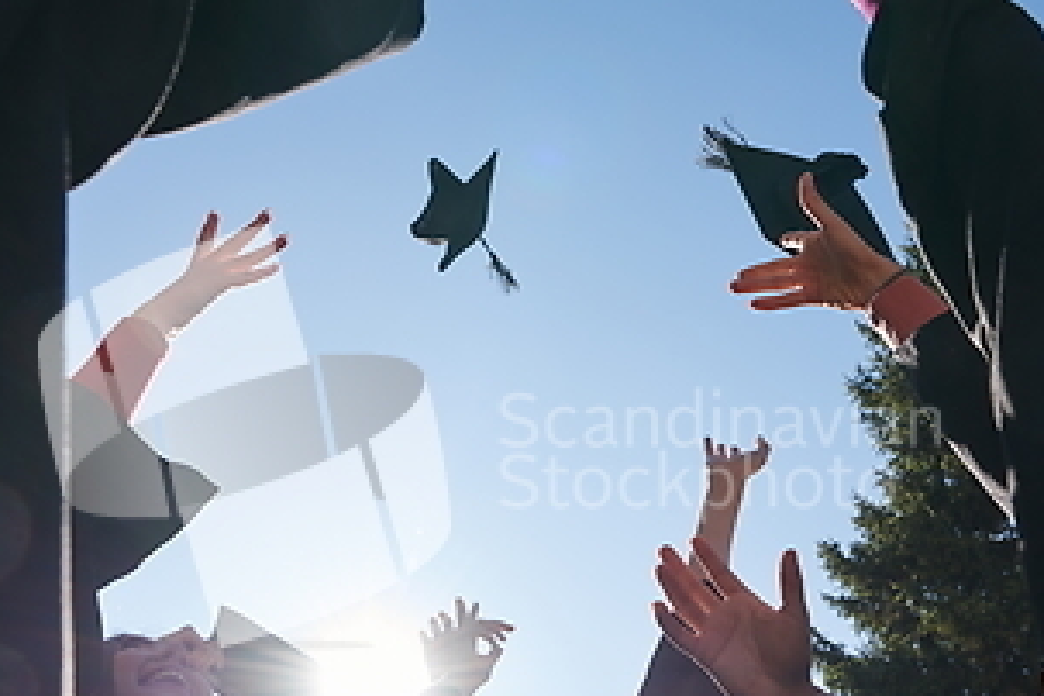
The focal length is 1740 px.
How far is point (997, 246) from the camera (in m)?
1.289
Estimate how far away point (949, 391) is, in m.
1.464
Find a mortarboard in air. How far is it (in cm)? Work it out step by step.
Location: (783, 187)
Opposite edges: (704, 149), (894, 253)
Size in the image = √((894 − 704)² + (253 − 149)²) = 217 px
True size ≈ 29.0 cm
Depth = focal length × true size / size in the image = 1740 × 29.0 / 217 = 232.5 cm
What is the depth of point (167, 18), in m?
1.007
